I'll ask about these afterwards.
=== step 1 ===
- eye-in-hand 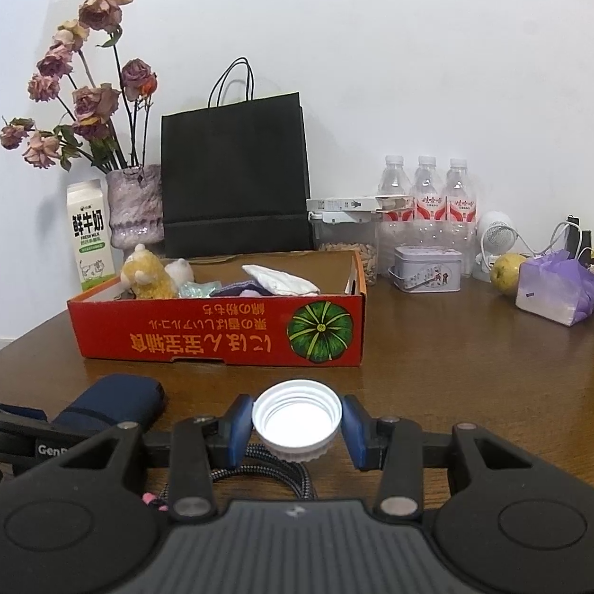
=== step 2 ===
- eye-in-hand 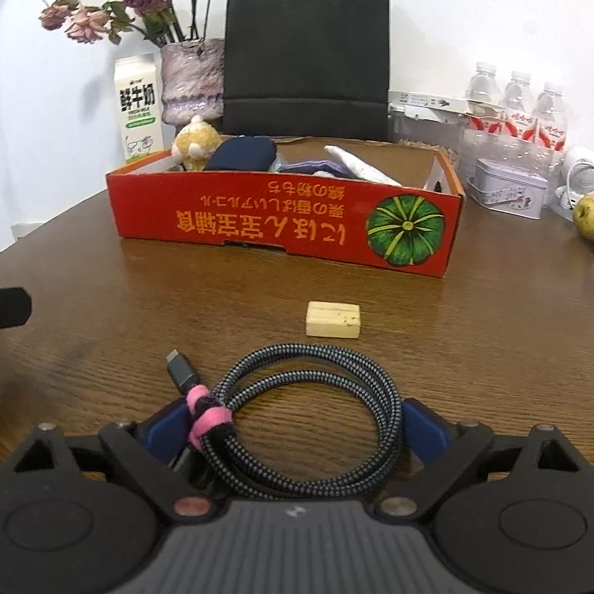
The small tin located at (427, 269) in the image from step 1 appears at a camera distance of 51.3 centimetres.
